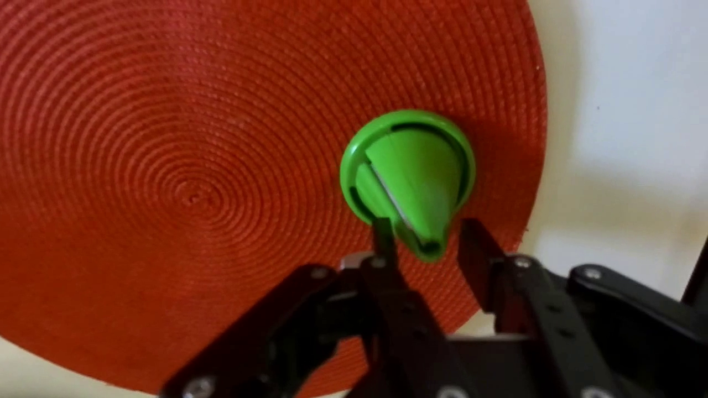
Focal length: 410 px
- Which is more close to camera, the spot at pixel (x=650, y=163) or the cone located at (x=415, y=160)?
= cone located at (x=415, y=160)
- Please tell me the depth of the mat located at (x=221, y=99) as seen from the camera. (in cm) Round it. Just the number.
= 20
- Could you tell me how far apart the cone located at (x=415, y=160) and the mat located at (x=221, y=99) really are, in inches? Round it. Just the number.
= 4
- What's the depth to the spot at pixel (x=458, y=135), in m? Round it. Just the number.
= 0.21
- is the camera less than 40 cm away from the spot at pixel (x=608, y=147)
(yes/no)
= Yes.
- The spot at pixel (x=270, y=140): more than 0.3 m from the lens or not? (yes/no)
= No.
